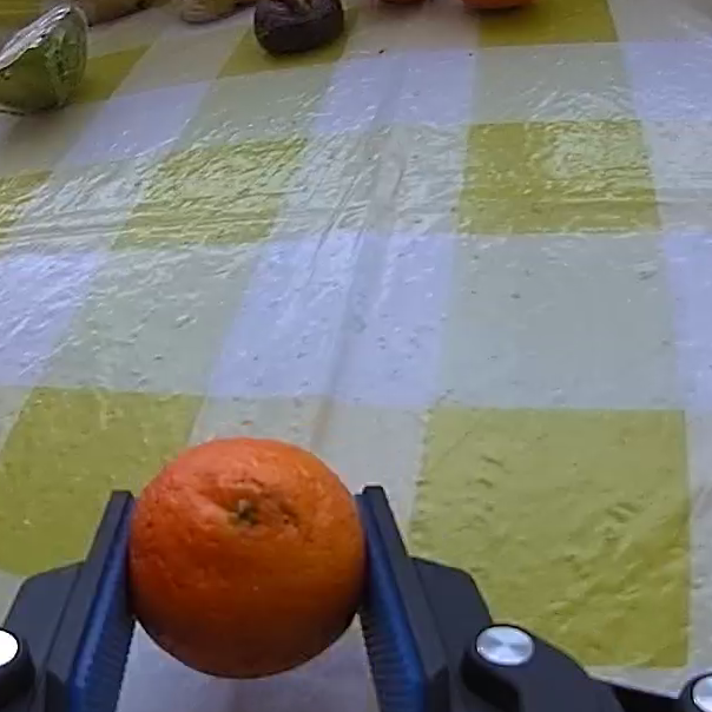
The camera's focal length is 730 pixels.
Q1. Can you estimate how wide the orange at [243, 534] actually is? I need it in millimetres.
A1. 34 millimetres.

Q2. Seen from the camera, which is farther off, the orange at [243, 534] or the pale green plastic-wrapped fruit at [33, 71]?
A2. The pale green plastic-wrapped fruit.

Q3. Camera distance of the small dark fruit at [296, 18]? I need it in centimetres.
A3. 29.0 centimetres.

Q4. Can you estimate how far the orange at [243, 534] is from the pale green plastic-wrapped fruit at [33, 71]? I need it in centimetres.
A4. 28.3 centimetres.

